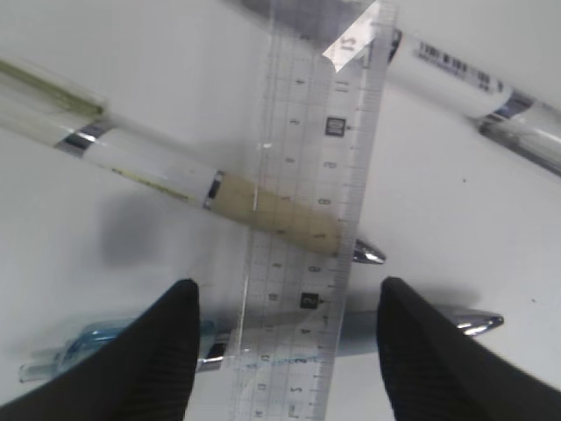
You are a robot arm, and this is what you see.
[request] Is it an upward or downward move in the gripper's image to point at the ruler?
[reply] up
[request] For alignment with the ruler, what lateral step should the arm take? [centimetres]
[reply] 0.9 right
